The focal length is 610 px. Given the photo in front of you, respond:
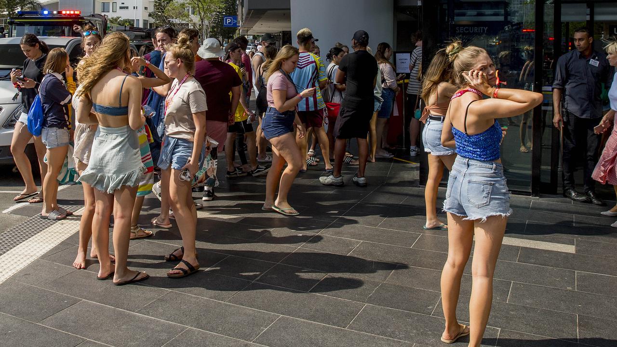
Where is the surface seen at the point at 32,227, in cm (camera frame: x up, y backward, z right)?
(-55, -628, -282)

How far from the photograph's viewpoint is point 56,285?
4.67 metres

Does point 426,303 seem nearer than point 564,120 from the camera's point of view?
Yes

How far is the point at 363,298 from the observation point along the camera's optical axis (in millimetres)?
4383

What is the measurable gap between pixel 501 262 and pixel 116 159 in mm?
3197

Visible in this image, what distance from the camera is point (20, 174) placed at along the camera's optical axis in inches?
357

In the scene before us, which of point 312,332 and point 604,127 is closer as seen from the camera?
point 312,332

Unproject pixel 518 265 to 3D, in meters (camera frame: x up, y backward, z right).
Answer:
(-0.76, -5.04, 1.72)

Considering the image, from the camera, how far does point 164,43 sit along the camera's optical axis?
7.02 m

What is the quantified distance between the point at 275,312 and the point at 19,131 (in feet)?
15.2

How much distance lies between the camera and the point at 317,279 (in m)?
4.74

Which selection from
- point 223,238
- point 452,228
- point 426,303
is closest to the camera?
point 452,228

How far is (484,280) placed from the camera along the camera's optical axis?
11.1 feet

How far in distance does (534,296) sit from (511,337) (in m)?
0.75

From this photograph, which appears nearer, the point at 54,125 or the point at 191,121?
the point at 191,121

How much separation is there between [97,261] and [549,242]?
13.3 feet

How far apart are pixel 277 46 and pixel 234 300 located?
1366 inches

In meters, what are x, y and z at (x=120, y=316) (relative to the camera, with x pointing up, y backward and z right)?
(-0.95, -4.11, -1.25)

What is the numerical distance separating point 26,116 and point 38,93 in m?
0.83

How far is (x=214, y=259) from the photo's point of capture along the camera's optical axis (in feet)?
17.2

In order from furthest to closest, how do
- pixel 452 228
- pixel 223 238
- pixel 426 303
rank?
1. pixel 223 238
2. pixel 426 303
3. pixel 452 228

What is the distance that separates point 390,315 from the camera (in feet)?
13.4

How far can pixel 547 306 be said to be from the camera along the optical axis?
13.9ft
